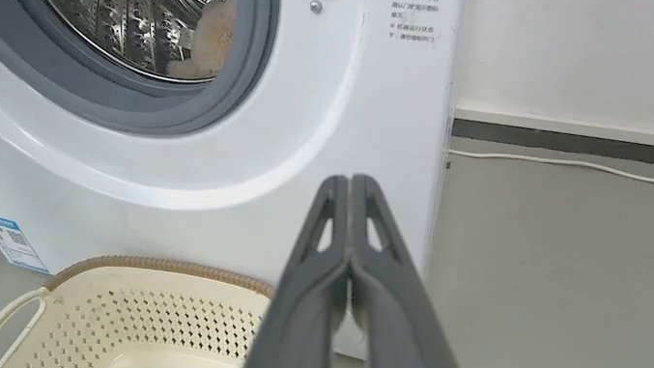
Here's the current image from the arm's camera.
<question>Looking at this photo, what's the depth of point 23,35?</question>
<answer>0.468 m.</answer>
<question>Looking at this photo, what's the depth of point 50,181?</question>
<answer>0.539 m.</answer>
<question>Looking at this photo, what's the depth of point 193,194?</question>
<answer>0.494 m.</answer>
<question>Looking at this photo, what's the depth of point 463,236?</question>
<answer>0.774 m.</answer>
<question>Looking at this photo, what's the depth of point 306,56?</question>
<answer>0.356 m.</answer>
